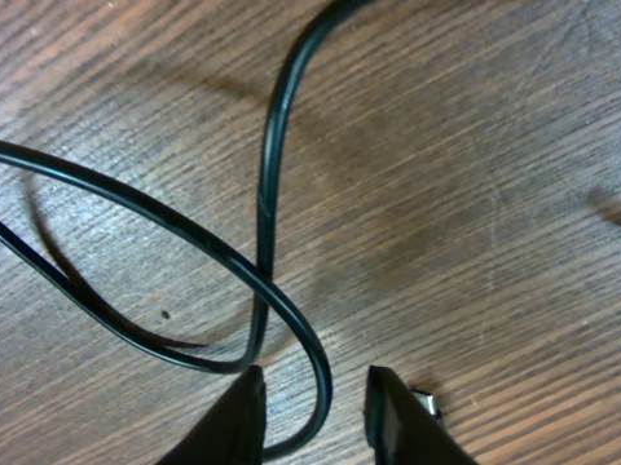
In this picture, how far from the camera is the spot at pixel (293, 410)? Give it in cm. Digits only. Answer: 13.1
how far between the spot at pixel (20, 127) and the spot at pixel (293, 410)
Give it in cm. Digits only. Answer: 10.9
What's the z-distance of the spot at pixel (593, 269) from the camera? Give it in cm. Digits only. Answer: 11.1
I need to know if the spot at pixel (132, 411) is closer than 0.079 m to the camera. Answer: No.
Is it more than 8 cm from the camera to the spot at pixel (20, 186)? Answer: Yes.
